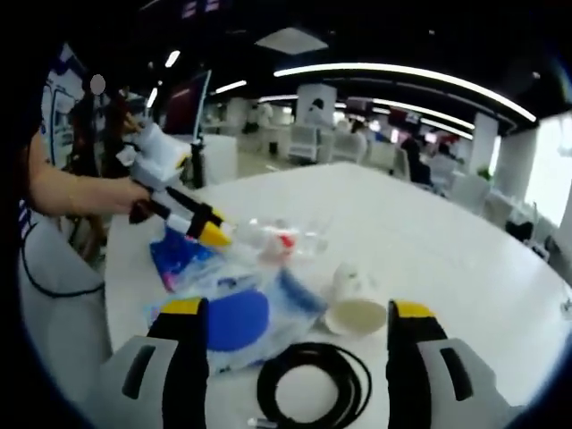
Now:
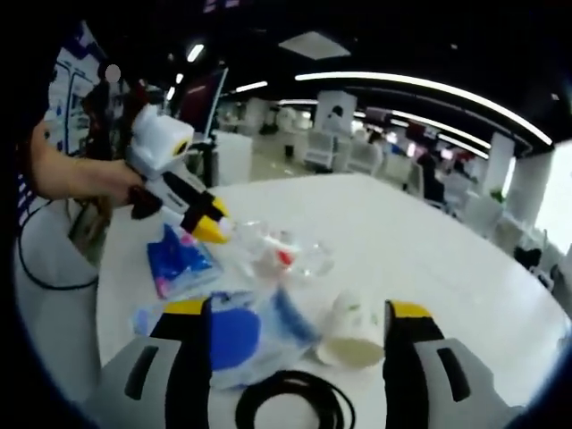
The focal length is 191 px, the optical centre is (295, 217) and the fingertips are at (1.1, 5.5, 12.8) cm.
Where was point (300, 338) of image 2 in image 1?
[307, 309]
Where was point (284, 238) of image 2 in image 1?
[280, 225]
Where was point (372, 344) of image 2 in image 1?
[374, 305]
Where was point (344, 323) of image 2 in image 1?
[346, 288]
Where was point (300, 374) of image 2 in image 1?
[313, 345]
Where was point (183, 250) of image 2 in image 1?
[188, 244]
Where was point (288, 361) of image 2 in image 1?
[299, 333]
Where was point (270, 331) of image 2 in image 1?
[278, 306]
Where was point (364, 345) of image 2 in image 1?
[367, 307]
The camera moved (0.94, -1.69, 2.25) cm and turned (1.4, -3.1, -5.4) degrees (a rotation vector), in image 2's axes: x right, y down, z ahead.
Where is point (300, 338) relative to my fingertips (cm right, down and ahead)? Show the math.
Match in image 1: (307, 309)
Lens distortion: too large to triangulate
Estimated depth ~ 17.5 cm
Right of the camera ~ 0.6 cm
Down from the camera ~ 12.9 cm
From the fingertips = (right, down, depth) - fingertips = (0.6, 12.9, 17.5) - (1.1, 5.5, 12.8) = (-0.5, 7.4, 4.7) cm
Would the fingertips close on that exact spot? no
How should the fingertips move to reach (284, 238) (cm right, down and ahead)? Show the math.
Match in image 1: (280, 225)
Lens distortion: small
Corrected for the turn = (280, 225) rotated by (-1.4, 3.1, 5.4) degrees = (289, 229)
Disparity in y = 229 - 238 = -9 px, too small to triangulate
Estimated depth ~ 28.5 cm
Right of the camera = (x - centre x) * depth / focal length = (284 - 295) * 28.5 / 191 = -1.6 cm
Down from the camera = (y - centre y) * depth / focal length = (238 - 217) * 28.5 / 191 = 3.1 cm
From the fingertips = (right, down, depth) - fingertips = (-1.6, 3.1, 28.5) - (1.1, 5.5, 12.8) = (-2.7, -2.4, 15.7) cm
Would the fingertips close on that exact spot? no
